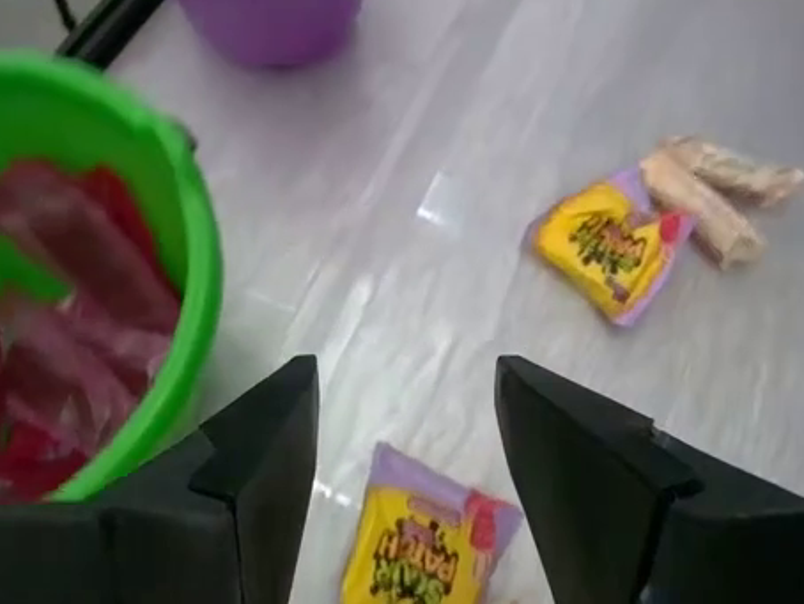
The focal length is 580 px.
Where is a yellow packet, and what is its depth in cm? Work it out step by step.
Position in the image: (425, 542)
Edge pixels: (360, 522), (501, 557)
Span in pixels = √((501 - 360)² + (557 - 522)²) = 145 px
True span ≈ 6.6 cm
Distance from the camera = focal length · true span / span in pixels = 580 · 6.6 / 145 = 26.4 cm
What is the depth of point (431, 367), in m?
0.295
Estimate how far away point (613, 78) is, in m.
0.378
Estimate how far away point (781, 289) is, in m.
0.321
